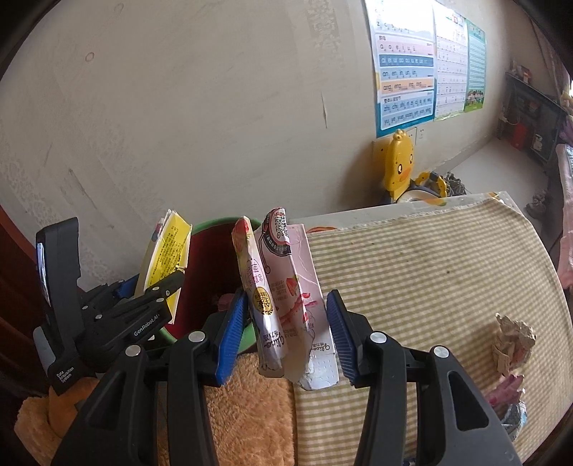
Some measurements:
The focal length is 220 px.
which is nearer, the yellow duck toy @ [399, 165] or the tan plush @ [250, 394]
the tan plush
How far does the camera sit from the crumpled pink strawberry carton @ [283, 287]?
around 11.9 cm
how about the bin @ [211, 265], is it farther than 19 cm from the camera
yes
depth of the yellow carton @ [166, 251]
around 19.8 cm
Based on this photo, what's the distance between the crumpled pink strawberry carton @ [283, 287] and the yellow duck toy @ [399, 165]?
around 67.4 cm
